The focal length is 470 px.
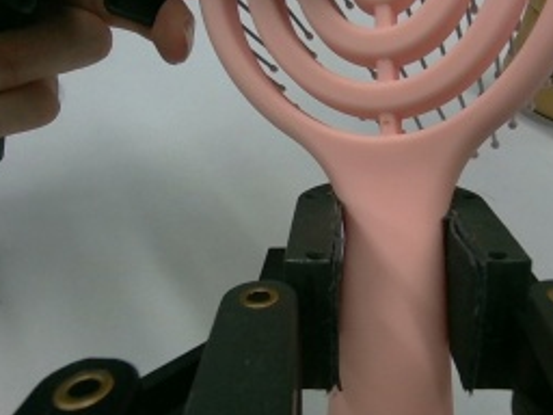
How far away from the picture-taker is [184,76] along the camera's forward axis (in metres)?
0.360

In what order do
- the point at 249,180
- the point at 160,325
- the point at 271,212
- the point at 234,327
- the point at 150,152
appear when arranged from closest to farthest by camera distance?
the point at 234,327 → the point at 160,325 → the point at 271,212 → the point at 249,180 → the point at 150,152

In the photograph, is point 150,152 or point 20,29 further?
point 150,152

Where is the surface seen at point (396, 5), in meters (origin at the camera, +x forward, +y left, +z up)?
(0.081, -0.022, 0.036)

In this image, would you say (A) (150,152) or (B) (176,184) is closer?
(B) (176,184)

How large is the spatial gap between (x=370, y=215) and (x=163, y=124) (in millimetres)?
258

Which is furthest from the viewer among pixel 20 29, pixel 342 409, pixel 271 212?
pixel 271 212

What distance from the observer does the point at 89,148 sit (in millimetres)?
314

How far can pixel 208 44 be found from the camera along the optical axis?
1.288ft

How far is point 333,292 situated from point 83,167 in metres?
0.261

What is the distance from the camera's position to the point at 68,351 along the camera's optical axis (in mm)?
211

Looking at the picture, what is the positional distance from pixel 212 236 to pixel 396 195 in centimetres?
16.9

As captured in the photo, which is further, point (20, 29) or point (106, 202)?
point (106, 202)

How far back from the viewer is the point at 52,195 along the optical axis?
0.938 ft

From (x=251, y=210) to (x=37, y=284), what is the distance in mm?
105

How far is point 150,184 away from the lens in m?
0.278

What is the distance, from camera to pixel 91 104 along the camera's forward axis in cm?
35.0

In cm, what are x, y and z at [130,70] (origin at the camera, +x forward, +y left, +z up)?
(37.8, 11.0, 10.6)

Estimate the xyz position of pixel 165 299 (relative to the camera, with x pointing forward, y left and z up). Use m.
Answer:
(0.221, 0.048, -0.041)

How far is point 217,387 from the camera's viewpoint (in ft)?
0.178

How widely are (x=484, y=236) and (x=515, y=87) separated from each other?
0.082 feet

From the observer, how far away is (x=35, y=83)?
164 mm
